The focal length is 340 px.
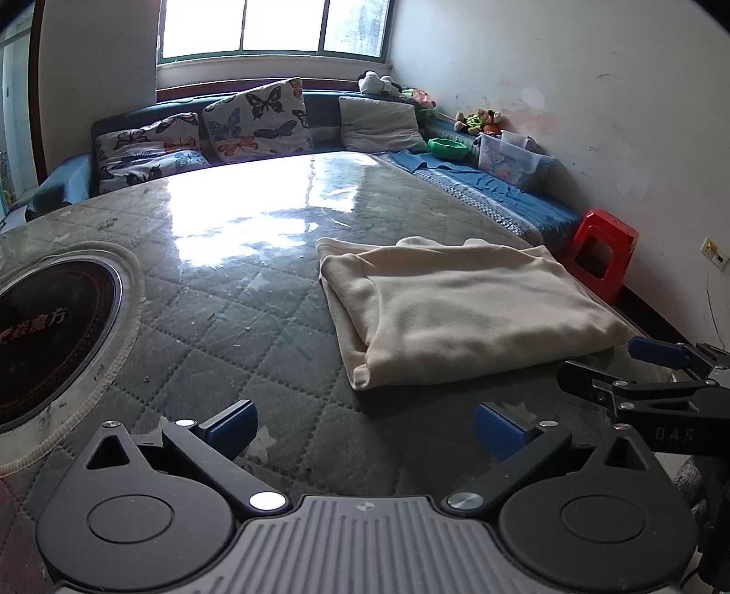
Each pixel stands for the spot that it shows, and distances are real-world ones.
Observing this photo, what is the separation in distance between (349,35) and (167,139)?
199.8cm

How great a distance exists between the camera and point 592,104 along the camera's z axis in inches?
50.87

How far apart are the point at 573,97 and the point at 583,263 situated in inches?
40.30

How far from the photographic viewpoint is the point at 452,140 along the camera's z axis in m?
2.054

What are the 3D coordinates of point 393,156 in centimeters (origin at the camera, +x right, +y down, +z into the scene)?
(16.3, -98.4, 186.8)

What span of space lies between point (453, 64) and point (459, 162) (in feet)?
3.127

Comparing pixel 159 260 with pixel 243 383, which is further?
pixel 159 260

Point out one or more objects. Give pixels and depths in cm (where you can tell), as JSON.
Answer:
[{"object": "tabletop", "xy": [218, 320], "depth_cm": 23.5}, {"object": "round dark cooktop", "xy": [45, 338]}, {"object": "folded cream garment", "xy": [461, 311], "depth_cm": 24.2}]

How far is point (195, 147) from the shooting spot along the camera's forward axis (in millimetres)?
1502

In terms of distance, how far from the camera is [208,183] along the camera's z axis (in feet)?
1.504

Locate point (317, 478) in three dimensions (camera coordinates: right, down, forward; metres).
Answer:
(-0.025, 0.081, 0.161)

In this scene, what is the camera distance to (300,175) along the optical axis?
1.683 feet

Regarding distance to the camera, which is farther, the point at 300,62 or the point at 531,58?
the point at 300,62

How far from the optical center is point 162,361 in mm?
200

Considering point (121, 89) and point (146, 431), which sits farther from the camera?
point (121, 89)

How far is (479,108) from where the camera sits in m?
1.975

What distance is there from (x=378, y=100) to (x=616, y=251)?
172.4 cm

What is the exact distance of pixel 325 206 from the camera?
1.369 ft
